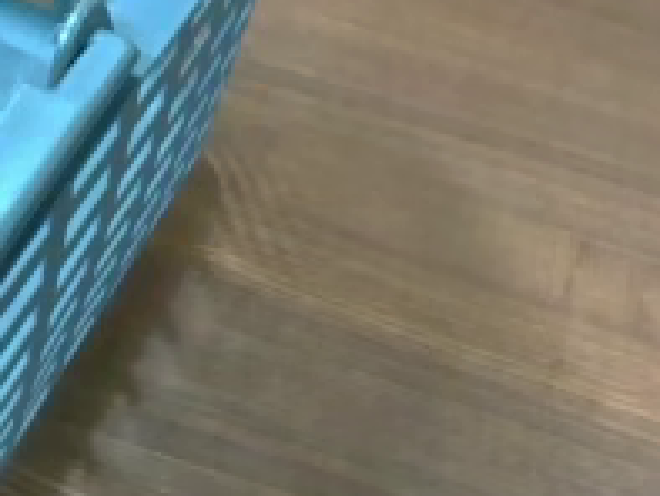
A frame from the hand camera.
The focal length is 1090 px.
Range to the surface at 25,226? 7 inches.
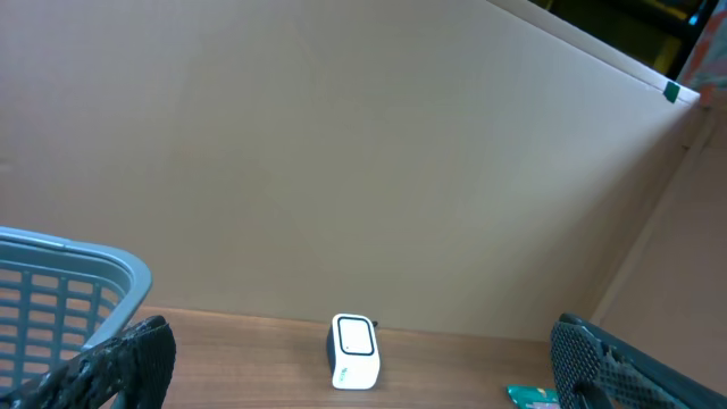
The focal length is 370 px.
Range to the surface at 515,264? 37 inches.
